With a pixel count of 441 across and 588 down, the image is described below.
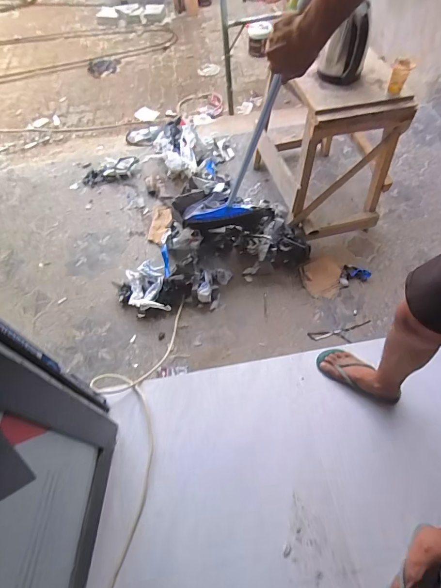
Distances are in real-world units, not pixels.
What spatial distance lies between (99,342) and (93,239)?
536mm

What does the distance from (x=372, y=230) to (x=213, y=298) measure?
0.795 metres

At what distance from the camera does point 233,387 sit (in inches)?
43.08

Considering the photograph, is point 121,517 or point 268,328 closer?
point 121,517

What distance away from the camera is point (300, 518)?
0.928 meters

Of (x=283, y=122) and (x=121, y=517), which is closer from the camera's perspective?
(x=121, y=517)

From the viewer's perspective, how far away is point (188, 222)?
1306 mm

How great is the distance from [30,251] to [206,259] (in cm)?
85.1

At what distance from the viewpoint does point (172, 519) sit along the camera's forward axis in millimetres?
968

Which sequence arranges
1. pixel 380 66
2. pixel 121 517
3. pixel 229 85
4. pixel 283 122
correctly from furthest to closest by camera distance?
1. pixel 229 85
2. pixel 283 122
3. pixel 380 66
4. pixel 121 517

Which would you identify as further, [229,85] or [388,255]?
[229,85]

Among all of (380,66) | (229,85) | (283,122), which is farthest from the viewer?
(229,85)

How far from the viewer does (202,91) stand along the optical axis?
2399 millimetres

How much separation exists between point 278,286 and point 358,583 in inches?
37.82

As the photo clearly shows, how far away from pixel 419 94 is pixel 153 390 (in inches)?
92.36

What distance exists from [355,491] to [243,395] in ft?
1.329

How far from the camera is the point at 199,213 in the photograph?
131.0 cm

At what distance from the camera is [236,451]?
3.295 ft

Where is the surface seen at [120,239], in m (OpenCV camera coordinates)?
(-0.477, -0.262, 1.634)

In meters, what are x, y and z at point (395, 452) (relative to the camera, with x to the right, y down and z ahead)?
(0.512, 0.464, 1.005)

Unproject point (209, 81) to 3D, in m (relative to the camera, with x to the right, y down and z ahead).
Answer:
(-0.081, -1.519, 2.451)

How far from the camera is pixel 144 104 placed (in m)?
2.374

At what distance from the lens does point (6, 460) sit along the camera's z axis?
579mm
